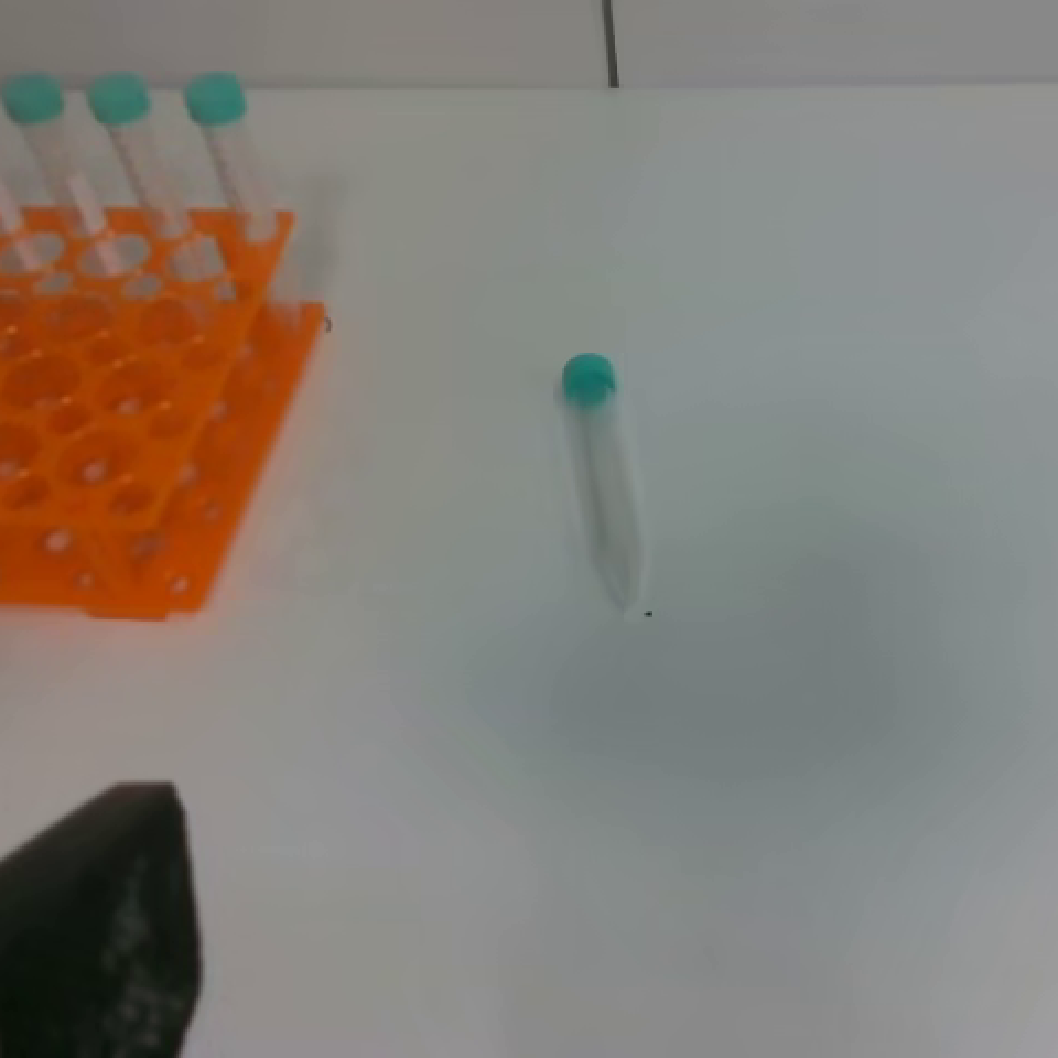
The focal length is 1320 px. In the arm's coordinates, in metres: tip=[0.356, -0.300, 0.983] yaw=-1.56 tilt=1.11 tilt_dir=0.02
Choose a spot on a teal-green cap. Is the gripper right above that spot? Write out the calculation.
Teal-green cap: at (214, 100)
Going straight down, the gripper lands: below the picture
Gap right in the picture ≈ -0.165 m
Gap up in the picture ≈ 0.383 m
Picture right, in the arm's axes = (cos(yaw), sin(yaw)) = (cos(-1.56), sin(-1.56)) = (0.011, -1.000)
Picture up, in the arm's axes = (-sin(yaw), cos(yaw)) = (1.000, 0.011)
Move = gap right × picture right + gap up × picture up = -0.165 × (0.011, -1.000) + 0.383 × (1.000, 0.011) = (0.381, 0.169) m
Goal = tip + move = (0.356, -0.300) + (0.381, 0.169) = (0.737, -0.131) m
Distance to move = √(0.381² + 0.169²) = 0.417 m
Lined up (within 0.02 m)? 0.417 ≥ 0.02, so no
